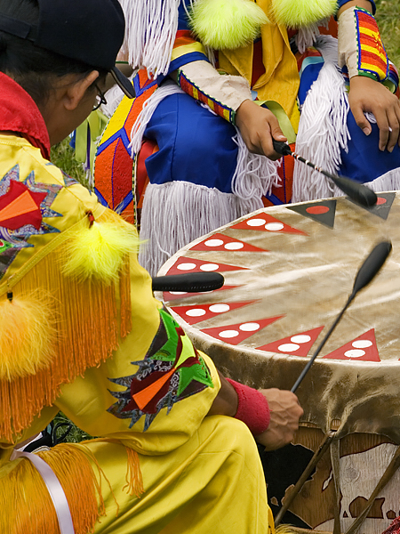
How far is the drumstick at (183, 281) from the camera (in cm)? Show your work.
Edges: (151, 284), (224, 281)
Real span ≈ 11.6 cm
Span in pixels = sqrt((224 - 151)^2 + (284 - 281)^2) = 73 px
Focal length ≈ 3550 px
Distance from the camera = focal length * real span / span in pixels = 3550 * 11.6 / 73 = 564.1 cm
